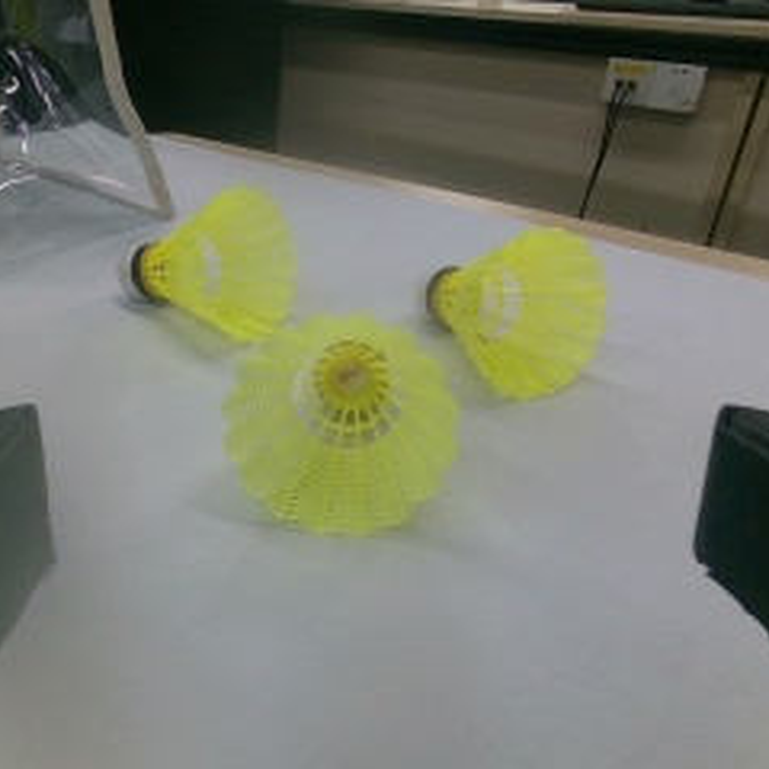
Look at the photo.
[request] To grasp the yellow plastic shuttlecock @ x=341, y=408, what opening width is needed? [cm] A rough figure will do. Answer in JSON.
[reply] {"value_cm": 6}
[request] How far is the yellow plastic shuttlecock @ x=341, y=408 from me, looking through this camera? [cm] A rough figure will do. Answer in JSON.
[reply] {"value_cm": 24}
